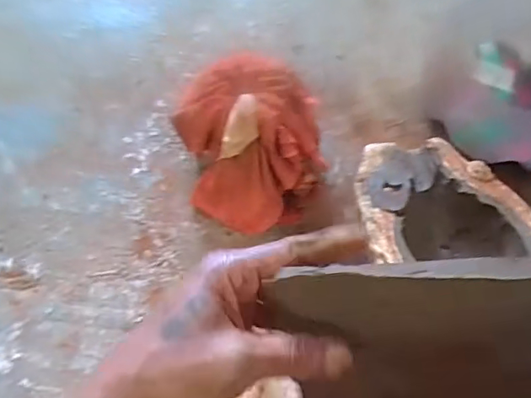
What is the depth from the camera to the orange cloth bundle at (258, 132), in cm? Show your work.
Edge pixels: (248, 53), (248, 233)
True size across the line of sight ~ 20.4 cm
Apparent size = 233 - 53 = 180 px
Focal length ~ 500 px
Depth = focal length * true size / apparent size = 500 * 20.4 / 180 = 56.7 cm
